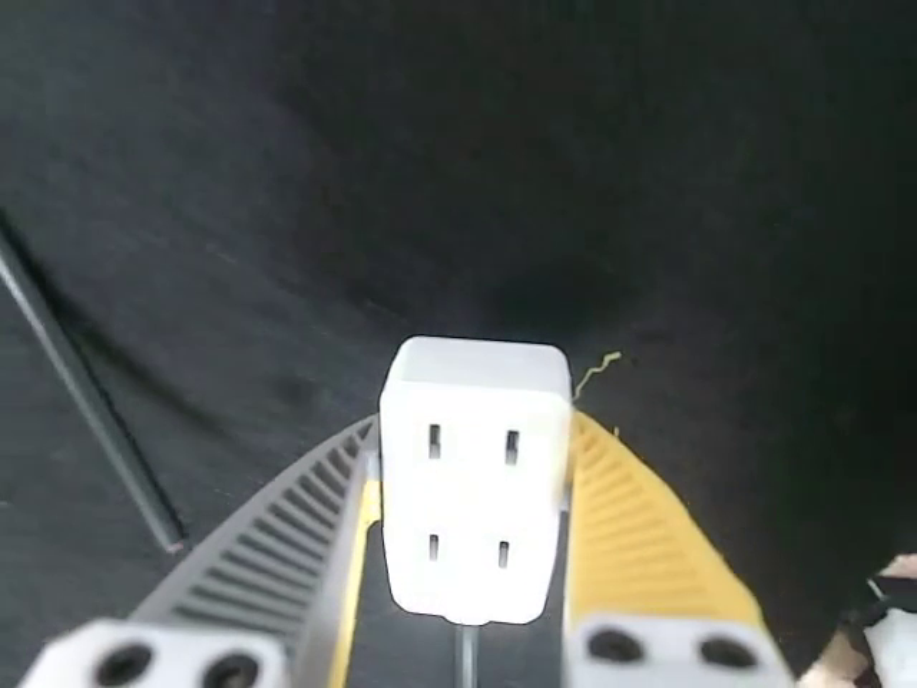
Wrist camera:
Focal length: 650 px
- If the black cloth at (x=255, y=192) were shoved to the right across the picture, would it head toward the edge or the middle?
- the middle
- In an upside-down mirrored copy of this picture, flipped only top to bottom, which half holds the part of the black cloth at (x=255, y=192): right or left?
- left
